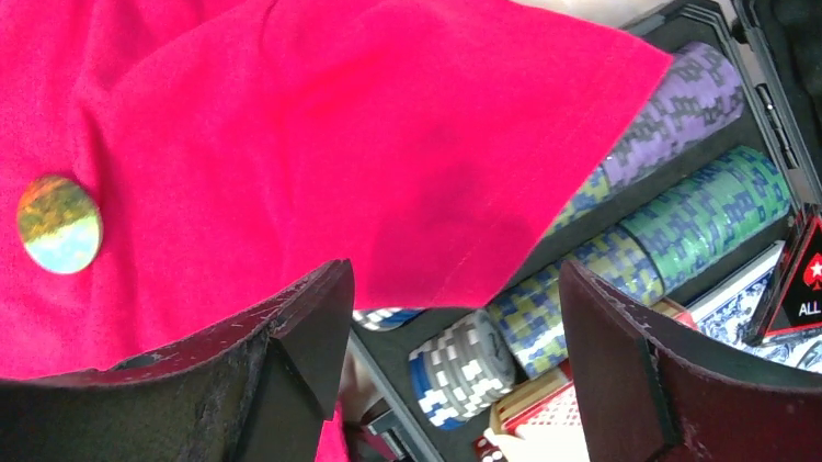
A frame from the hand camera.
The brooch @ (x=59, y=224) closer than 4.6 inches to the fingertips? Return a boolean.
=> false
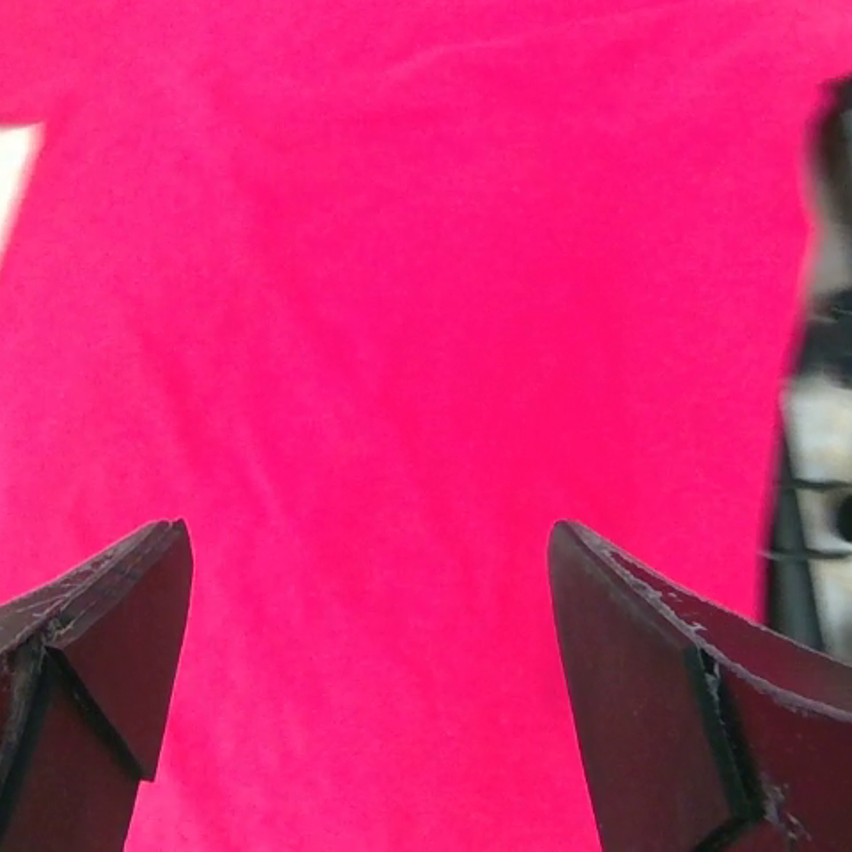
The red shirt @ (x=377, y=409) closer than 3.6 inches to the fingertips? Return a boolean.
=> false
